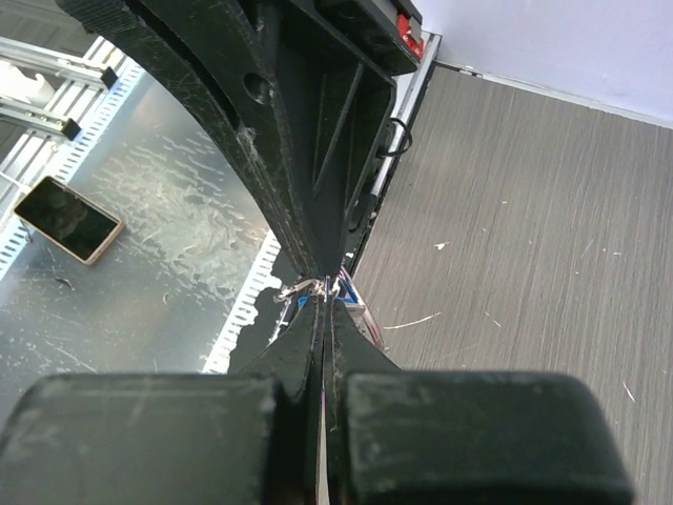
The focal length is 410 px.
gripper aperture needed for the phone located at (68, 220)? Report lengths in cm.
I'd put it at 7.7 centimeters.
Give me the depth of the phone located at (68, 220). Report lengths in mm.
About 611 millimeters.
